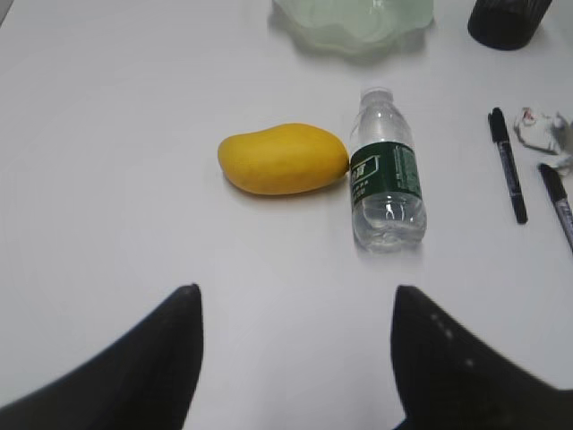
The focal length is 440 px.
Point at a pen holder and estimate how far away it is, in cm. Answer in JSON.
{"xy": [502, 24], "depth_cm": 52.7}
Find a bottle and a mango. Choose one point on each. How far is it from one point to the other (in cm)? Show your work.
Bottle: pixel (389, 210), depth ≈ 35.4 cm
Mango: pixel (287, 159), depth ≈ 38.0 cm
Offset across the image ≈ 9.2 cm
Depth offset = 38.0 − 35.4 = 2.6 cm
Total distance = √(offset across the image² + depth offset²) = √(9.2² + 2.6²) = 9.6 cm
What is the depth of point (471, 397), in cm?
7.2
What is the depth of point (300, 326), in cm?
35.2
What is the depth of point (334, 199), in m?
0.42
